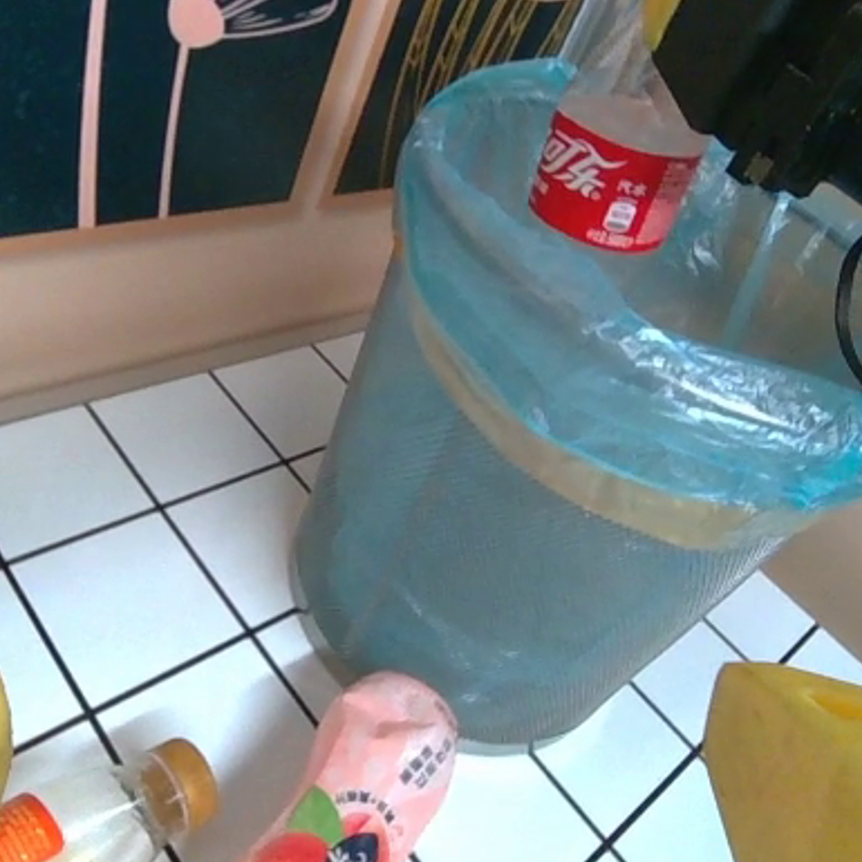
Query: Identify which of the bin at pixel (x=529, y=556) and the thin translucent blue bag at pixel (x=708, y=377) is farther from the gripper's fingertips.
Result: bin
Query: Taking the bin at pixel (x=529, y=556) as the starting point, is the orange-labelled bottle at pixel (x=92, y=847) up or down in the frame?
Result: down
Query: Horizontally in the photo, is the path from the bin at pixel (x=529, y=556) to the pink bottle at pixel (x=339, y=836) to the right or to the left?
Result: left
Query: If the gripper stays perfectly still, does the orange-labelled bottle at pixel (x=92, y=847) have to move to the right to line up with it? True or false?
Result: true
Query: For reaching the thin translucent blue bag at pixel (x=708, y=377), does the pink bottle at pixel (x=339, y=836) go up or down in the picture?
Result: up
